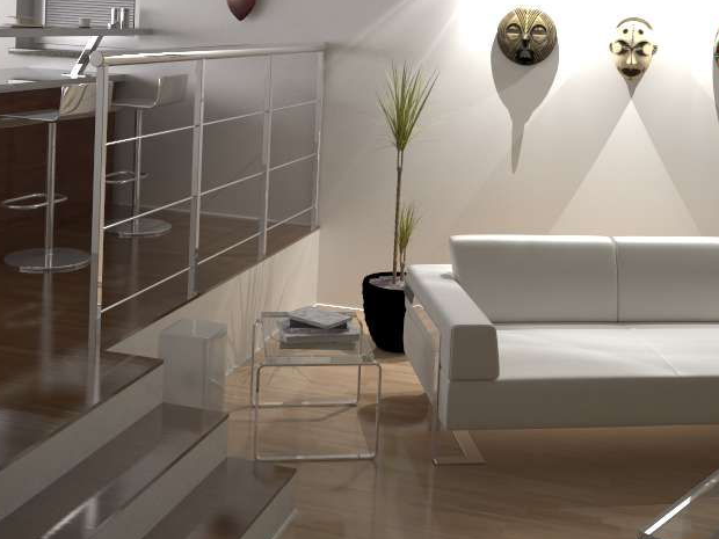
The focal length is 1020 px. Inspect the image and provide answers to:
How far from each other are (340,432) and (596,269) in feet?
4.20

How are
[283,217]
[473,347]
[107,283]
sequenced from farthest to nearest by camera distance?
[283,217] → [107,283] → [473,347]

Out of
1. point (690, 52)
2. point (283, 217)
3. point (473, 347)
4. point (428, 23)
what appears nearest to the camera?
point (473, 347)

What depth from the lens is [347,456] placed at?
4.02 meters

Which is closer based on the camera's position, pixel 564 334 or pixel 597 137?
pixel 564 334

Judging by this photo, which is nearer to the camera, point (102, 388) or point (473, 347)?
point (102, 388)

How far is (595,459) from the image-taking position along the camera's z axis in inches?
161

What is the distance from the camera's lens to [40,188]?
17.7 ft

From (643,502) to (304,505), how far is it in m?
1.19

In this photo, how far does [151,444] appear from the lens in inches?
132

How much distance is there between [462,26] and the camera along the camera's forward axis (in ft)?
17.5

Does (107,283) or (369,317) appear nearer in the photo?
(107,283)

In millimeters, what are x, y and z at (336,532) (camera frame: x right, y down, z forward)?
(-69, 828, 3495)

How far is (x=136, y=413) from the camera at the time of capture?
350 cm

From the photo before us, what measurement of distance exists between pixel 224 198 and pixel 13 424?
3034mm

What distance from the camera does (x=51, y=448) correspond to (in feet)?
10.00

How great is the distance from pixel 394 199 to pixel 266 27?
4.02 ft

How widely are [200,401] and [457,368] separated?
0.94 meters

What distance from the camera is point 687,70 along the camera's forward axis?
16.6 feet

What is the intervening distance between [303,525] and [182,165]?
2.99 meters

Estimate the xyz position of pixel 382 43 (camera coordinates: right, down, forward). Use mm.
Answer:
(122, -1236, 5490)

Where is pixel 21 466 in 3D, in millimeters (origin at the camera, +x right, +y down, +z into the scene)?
(-907, 515, 2917)

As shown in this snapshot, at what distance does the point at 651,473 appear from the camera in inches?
157
